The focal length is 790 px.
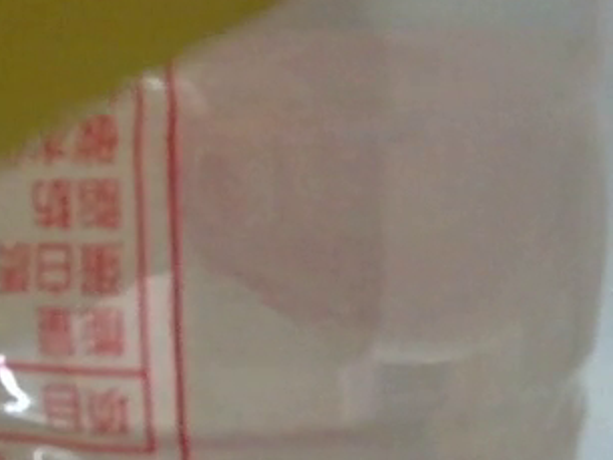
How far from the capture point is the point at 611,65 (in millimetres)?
176

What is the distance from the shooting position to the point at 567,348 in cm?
17.8

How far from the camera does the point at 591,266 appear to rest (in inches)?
7.02

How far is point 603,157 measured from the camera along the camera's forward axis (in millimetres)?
178

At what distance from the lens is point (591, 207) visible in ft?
0.585

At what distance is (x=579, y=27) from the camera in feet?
0.570
